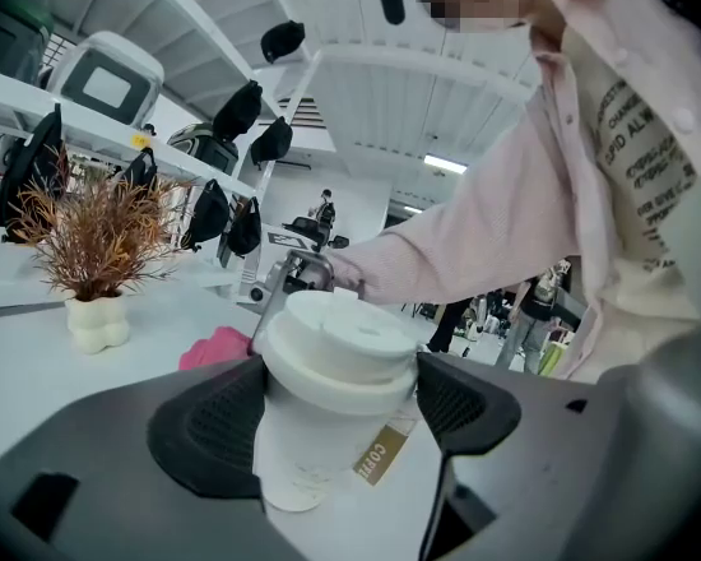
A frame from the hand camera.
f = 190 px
Is the camera closer to the point at column 365, row 154 than to the white lid at column 337, row 348? No.
If I drew a straight line from the cup at column 315, row 431 to the point at column 302, row 137, how long would it be? Roughly is fine. Write numbers in words. One hundred seventy-four inches.
Is the cup at column 315, row 431 less than 1.4 inches from the camera? No.
The point at column 237, row 154 and the point at column 302, row 137: how much farther off is the second one? Roughly is fine. Write numbers in words. Ninety-six inches.
Compare the depth of the point at column 281, row 392 and the point at column 397, row 101. Which is farther? The point at column 397, row 101.
From this vantage point, how far off is the point at column 384, row 412? Roughly is fine. Write numbers in words. Three inches.
